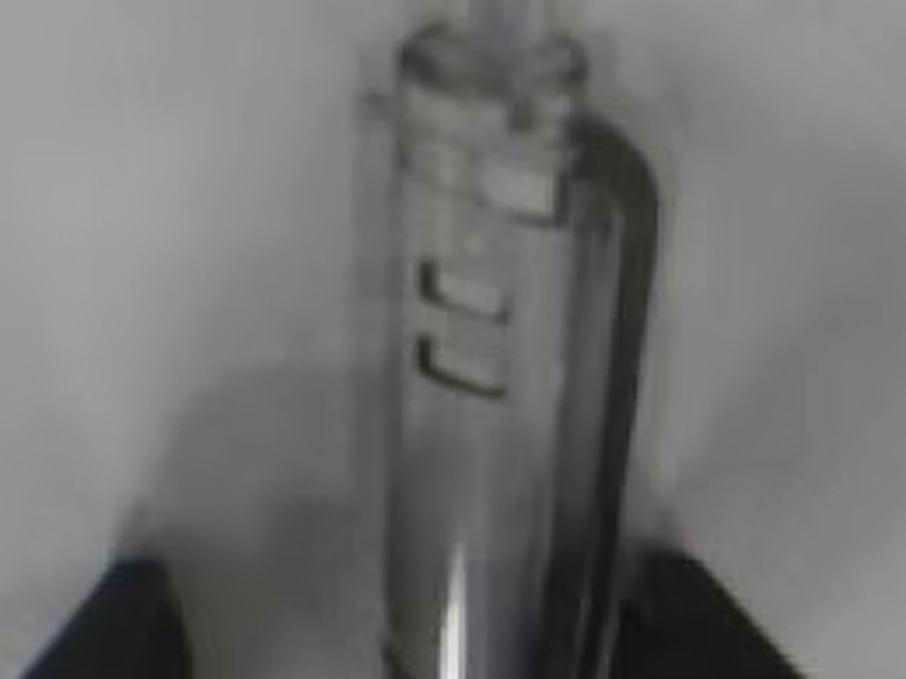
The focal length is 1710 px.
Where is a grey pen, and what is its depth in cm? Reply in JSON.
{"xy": [522, 197], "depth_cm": 9.7}
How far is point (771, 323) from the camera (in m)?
0.108
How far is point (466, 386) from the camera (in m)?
0.102
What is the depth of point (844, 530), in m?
0.115
